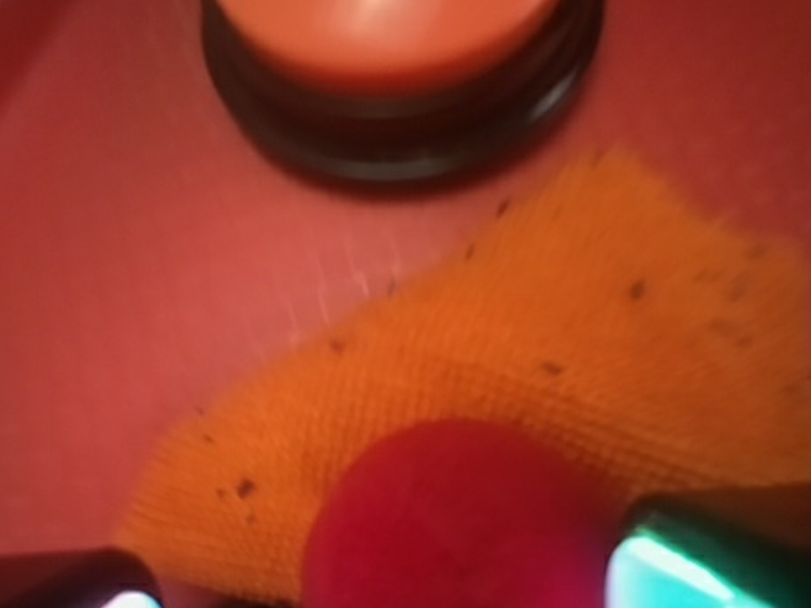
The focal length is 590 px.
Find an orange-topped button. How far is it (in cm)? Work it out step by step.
Location: (353, 16)
Opposite edges: (229, 18), (546, 18)
Apparent span = 546 - 229 = 317 px
Real span: about 5.7 cm
Depth = focal length * real span / apparent span = 590 * 5.7 / 317 = 10.6 cm
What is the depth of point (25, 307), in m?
0.13
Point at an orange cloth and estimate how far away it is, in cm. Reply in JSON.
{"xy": [610, 323], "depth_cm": 9.3}
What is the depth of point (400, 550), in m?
0.06
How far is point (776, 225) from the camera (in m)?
0.12
